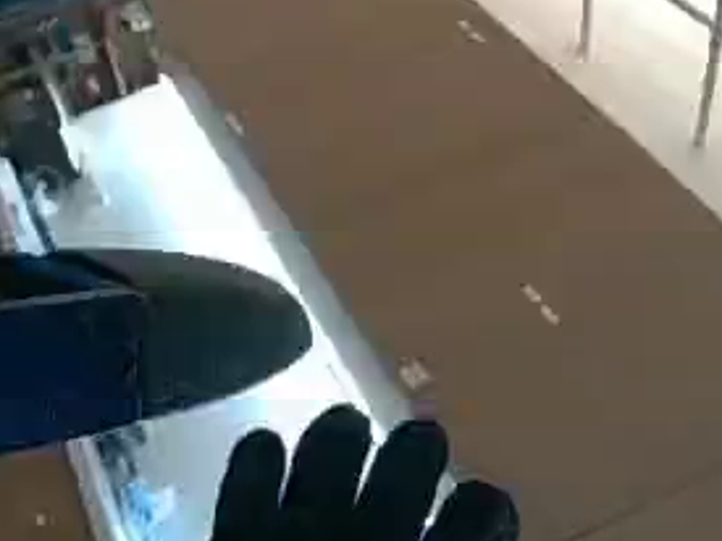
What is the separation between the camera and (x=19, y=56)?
373.6 centimetres

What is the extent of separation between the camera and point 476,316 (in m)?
2.45

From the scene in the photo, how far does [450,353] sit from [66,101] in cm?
196.9

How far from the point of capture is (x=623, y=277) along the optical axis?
248.3 cm

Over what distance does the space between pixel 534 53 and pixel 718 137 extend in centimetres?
57.7

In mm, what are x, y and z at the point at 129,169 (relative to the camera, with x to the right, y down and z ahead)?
(-764, -332, 3343)

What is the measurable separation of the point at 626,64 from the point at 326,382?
1.50m

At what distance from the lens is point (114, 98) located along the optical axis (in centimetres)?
367.2

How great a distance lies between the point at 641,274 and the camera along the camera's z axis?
2.48 m

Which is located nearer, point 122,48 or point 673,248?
point 673,248

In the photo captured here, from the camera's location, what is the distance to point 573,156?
2.78 metres

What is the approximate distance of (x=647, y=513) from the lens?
208.4cm

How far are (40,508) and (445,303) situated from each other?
1.02 meters

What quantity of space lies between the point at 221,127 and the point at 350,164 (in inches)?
18.23

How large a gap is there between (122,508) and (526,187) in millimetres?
1282

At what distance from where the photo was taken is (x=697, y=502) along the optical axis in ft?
6.86

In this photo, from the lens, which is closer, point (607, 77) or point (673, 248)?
point (673, 248)

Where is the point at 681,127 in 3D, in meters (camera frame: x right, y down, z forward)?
(0.925, -0.428, 3.190)

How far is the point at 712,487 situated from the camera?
2110mm

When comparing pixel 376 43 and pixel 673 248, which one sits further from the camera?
pixel 376 43

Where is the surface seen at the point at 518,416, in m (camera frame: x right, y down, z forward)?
(0.314, 0.295, 2.260)
